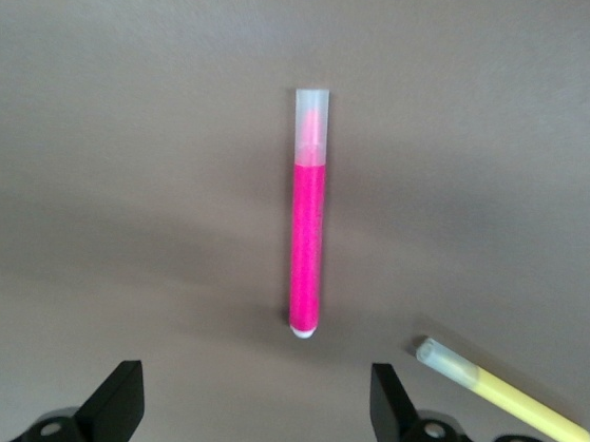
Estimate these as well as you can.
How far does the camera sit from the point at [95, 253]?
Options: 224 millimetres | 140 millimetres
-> 224 millimetres
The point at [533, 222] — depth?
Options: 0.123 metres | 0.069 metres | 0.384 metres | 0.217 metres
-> 0.217 metres
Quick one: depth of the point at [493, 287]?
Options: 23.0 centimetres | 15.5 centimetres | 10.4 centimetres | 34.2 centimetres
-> 23.0 centimetres
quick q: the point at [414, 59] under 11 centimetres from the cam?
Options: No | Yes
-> No
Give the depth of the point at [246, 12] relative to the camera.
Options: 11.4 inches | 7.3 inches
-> 7.3 inches
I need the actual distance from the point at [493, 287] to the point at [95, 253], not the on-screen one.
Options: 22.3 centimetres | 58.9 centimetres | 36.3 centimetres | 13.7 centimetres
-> 22.3 centimetres
